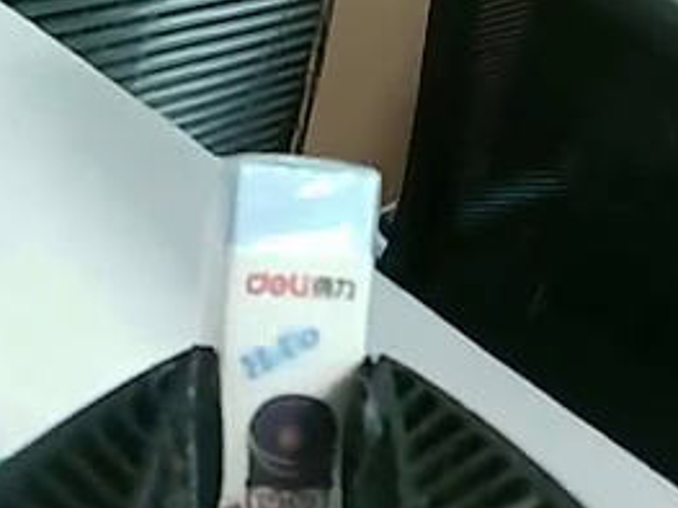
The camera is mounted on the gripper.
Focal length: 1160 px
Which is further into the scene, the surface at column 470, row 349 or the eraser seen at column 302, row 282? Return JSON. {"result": "surface at column 470, row 349"}
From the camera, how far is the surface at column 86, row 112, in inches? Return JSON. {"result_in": 21.9}
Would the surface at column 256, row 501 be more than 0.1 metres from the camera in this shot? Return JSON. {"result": true}
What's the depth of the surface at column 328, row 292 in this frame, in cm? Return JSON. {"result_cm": 14.0}
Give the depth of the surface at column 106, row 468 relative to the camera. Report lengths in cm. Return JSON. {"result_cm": 11.2}
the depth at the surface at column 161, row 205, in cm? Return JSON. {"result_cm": 52.0}
